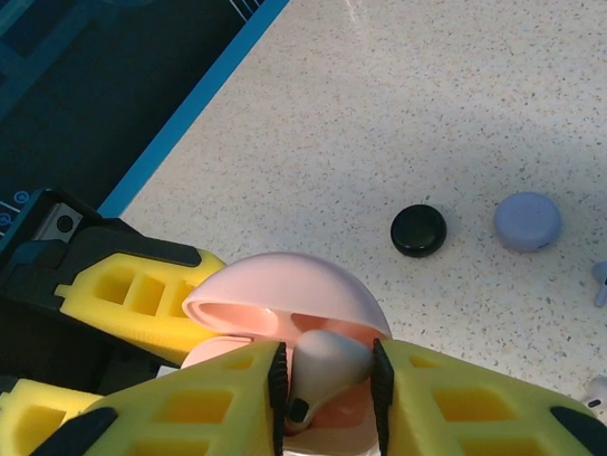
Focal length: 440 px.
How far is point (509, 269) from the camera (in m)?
0.35
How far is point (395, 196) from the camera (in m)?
0.43
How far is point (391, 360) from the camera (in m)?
0.08
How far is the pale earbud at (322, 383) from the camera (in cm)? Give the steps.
True size: about 1.3 cm
Edge pixels: (291, 380), (354, 386)
Size in the image = sqrt((354 - 291)^2 + (386 - 380)^2) = 63 px
Distance = focal length * true size / size in the image = 440 * 1.3 / 63 = 9.1 cm
